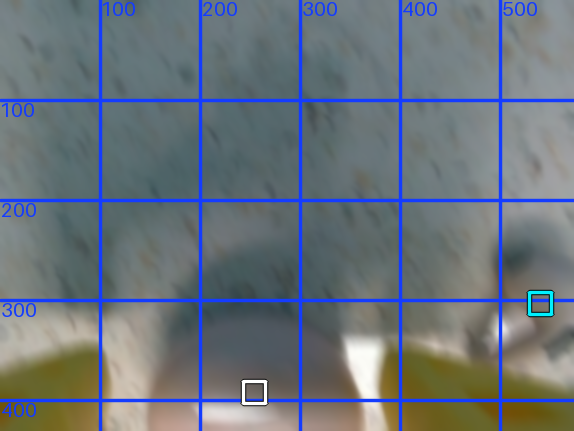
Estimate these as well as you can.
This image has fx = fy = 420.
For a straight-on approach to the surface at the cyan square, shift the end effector 6.2 centimetres to the right and 1.6 centimetres up.
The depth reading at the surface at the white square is 8.6 centimetres.
